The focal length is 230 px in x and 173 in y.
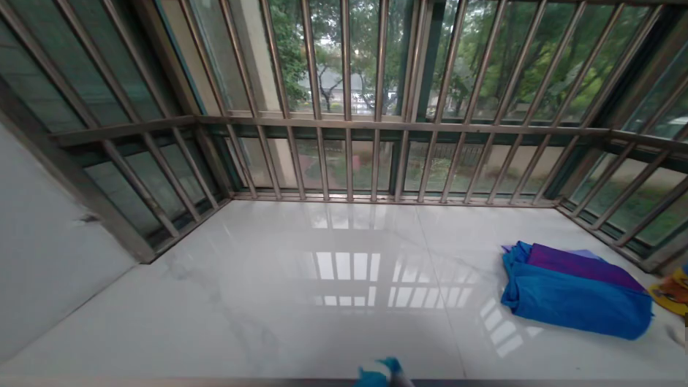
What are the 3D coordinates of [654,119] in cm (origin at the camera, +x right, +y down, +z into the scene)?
(92.6, -29.3, 52.8)

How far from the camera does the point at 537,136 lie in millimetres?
690

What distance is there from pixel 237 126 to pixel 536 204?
1.301 meters

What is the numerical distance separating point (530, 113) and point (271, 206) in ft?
3.535

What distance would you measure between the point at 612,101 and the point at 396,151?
0.794 meters

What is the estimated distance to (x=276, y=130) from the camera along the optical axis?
0.871 m

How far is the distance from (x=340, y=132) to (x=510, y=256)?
0.790 meters

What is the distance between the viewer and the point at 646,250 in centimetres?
57.6

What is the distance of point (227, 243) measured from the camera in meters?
1.136

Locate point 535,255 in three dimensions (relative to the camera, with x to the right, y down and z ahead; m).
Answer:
(0.506, 0.217, 0.534)

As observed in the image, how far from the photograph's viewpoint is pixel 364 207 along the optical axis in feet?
3.350

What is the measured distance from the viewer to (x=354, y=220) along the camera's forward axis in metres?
1.092

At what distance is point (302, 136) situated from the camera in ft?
2.828

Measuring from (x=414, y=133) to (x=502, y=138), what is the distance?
31.9 centimetres

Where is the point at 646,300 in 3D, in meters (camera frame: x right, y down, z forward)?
(0.615, 0.290, 0.378)

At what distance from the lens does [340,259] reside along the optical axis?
1.336 m

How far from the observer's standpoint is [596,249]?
0.692 meters
